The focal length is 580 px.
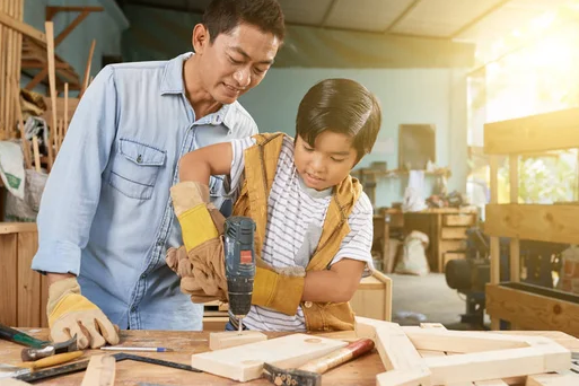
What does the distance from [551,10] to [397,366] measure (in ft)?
28.5

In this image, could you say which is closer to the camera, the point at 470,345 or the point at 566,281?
the point at 470,345

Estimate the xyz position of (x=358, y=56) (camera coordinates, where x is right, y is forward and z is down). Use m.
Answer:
(1.26, 10.76, -2.50)

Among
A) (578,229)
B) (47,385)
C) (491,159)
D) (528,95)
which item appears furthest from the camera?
(528,95)

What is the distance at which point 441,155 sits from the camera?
1068 centimetres

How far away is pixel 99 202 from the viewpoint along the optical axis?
6.07 feet

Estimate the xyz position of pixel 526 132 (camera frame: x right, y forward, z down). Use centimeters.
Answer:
(134, 333, -34)

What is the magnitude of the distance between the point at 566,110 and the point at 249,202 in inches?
83.7

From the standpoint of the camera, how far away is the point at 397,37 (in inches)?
424

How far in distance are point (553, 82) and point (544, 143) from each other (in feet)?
21.1

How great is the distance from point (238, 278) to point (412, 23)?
927 centimetres

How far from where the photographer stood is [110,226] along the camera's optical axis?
1.84 m

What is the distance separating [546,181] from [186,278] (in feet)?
25.9

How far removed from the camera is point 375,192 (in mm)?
10405

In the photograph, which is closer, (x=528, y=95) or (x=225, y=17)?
(x=225, y=17)

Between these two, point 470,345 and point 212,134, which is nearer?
point 470,345

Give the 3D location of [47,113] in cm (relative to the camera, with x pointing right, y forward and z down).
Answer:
(-188, 447, -62)

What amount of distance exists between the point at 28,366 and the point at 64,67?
15.3 ft

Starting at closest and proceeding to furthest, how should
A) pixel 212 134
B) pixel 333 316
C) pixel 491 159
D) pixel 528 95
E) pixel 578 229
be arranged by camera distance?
pixel 333 316 → pixel 212 134 → pixel 578 229 → pixel 491 159 → pixel 528 95

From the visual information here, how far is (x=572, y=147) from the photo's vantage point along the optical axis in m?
3.02

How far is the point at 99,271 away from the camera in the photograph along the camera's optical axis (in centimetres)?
186

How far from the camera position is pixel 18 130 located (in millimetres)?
4373

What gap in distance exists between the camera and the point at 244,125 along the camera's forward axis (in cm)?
210
